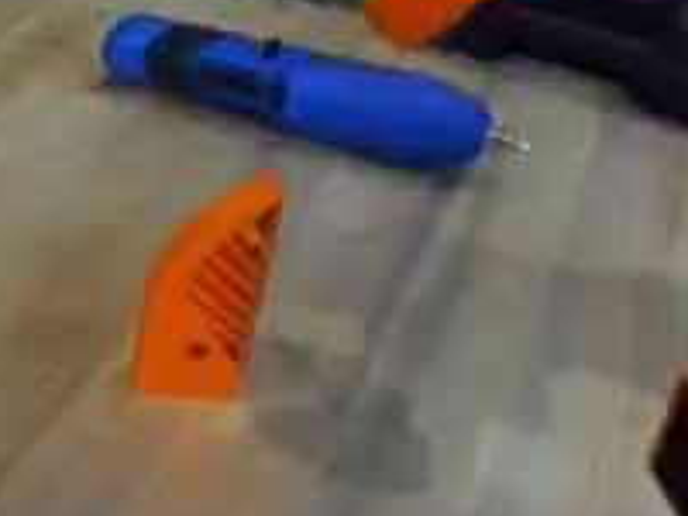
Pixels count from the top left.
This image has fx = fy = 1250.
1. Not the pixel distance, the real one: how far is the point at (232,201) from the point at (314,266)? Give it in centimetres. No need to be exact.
13 cm
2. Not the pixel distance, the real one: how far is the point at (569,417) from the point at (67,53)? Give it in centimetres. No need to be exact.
36 cm
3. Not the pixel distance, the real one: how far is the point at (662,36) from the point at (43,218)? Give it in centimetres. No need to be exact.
41 cm
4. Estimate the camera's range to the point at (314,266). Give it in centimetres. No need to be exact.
57 cm
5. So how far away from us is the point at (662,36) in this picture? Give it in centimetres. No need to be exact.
79 cm
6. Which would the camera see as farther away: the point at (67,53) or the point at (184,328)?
the point at (67,53)
